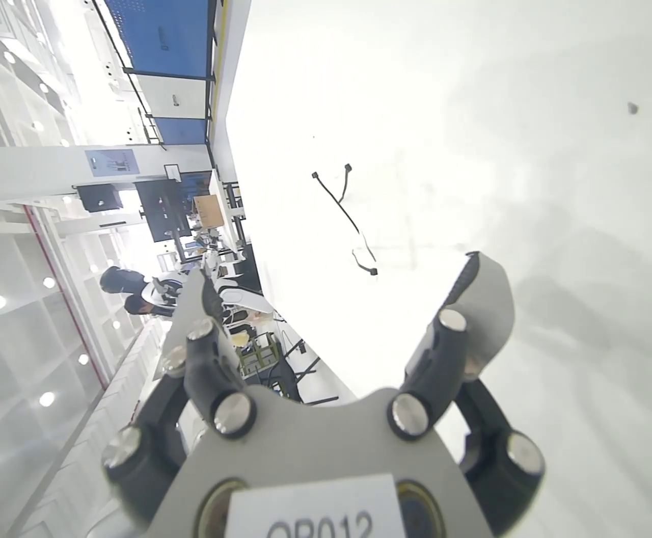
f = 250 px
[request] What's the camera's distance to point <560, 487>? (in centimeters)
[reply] 12.9 centimeters.
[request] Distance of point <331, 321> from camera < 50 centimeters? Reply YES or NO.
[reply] YES.
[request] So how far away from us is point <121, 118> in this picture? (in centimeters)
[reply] 425.1 centimeters.
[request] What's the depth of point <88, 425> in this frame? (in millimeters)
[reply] 3488 millimeters.
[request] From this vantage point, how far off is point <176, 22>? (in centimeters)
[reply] 218.1 centimeters.
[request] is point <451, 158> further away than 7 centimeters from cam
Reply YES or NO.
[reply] YES.
